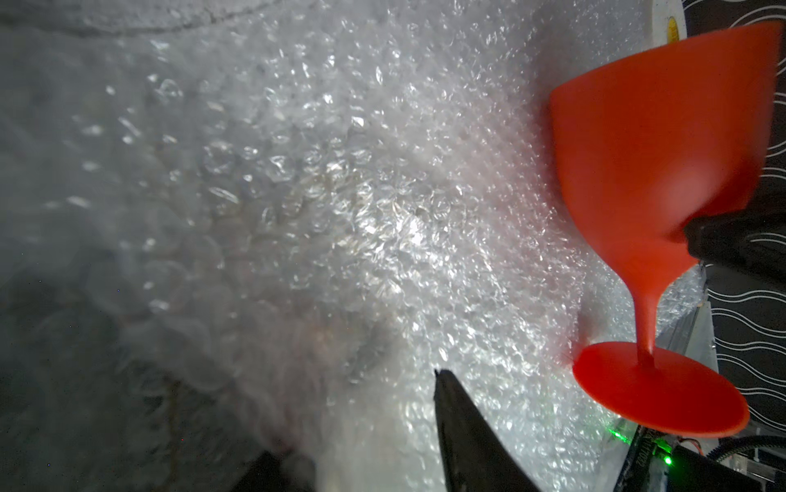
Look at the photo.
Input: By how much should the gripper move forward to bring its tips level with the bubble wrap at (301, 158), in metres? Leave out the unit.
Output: 0.029
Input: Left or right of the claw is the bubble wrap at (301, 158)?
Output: left
